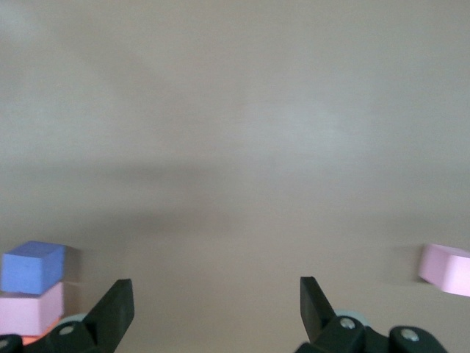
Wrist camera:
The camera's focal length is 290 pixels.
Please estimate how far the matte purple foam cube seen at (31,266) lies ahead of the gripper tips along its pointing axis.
About 25 cm
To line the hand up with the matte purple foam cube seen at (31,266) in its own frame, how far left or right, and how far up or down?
Left 30 cm; down 10 cm
